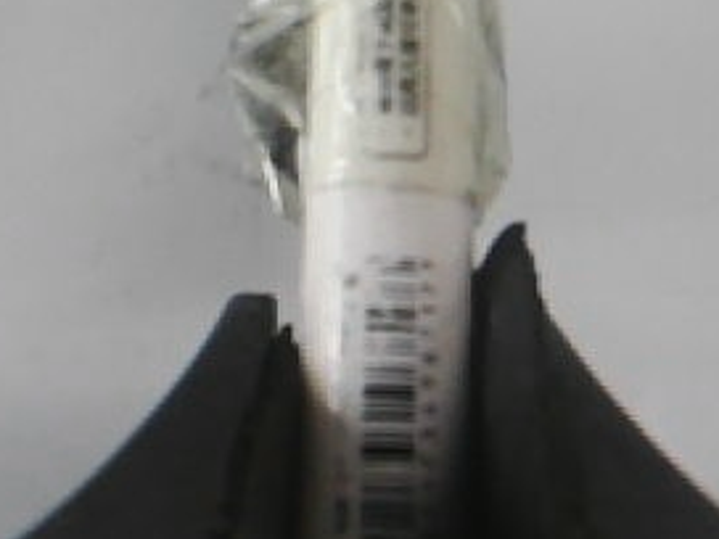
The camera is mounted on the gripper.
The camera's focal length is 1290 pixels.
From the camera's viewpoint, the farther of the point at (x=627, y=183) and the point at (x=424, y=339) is the point at (x=627, y=183).
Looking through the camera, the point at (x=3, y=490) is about twenty-three centimetres away.
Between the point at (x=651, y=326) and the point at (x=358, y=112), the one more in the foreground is the point at (x=358, y=112).
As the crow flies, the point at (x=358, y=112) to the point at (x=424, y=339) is two centimetres.
